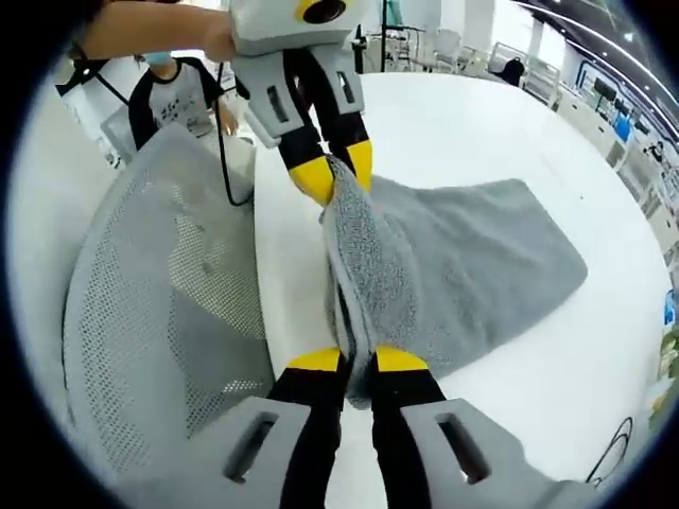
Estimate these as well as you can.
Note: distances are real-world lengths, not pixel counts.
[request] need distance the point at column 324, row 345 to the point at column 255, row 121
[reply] approx. 0.187 m
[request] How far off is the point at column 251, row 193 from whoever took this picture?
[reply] approx. 0.308 m
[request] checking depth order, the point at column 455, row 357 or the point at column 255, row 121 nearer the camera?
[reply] the point at column 255, row 121
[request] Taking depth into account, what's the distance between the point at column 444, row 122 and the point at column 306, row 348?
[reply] approx. 0.467 m
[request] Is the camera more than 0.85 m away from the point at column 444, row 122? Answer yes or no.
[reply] no
